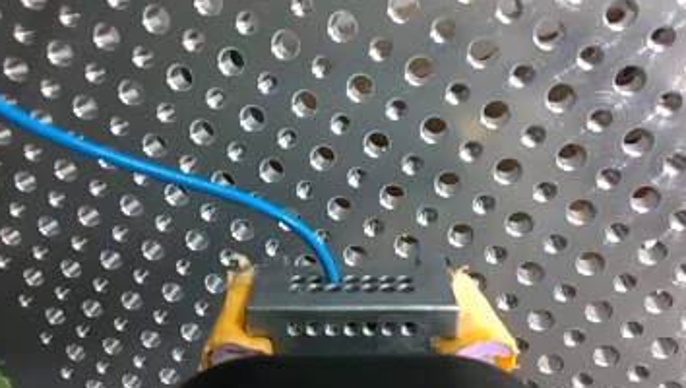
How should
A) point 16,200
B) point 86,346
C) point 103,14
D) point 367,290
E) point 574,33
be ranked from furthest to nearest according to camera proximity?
point 86,346 > point 16,200 > point 103,14 > point 574,33 > point 367,290

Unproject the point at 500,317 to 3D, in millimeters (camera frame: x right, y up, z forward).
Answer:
(59, -46, 219)

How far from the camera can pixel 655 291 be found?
20.5 centimetres

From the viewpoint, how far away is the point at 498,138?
0.635 ft

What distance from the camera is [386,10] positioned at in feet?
0.606

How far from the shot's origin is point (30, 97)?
0.715 ft

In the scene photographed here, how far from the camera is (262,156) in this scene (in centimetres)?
21.1

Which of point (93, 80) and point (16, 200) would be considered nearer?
point (93, 80)

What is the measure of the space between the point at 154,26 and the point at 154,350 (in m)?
0.138

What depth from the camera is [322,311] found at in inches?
4.37

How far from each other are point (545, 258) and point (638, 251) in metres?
0.030

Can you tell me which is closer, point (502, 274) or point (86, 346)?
point (502, 274)

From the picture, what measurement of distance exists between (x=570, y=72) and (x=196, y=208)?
140 mm

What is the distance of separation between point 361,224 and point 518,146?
0.061 metres

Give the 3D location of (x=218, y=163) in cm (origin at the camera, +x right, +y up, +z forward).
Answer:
(-4.6, 1.1, 21.5)

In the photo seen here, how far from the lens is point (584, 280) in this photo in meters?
0.207

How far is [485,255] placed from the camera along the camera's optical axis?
0.210 m

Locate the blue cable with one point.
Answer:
[123,160]

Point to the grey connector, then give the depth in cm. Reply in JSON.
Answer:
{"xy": [351, 309], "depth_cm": 11.1}
